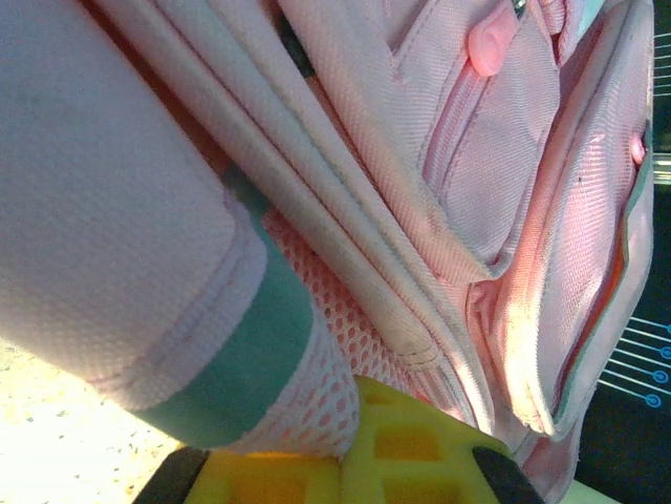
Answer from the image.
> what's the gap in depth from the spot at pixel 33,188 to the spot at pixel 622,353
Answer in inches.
about 23.3 inches
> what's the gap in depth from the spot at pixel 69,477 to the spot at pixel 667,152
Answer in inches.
about 20.1 inches
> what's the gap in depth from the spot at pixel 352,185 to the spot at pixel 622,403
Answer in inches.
about 20.9 inches
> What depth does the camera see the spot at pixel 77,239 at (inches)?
about 1.7 inches
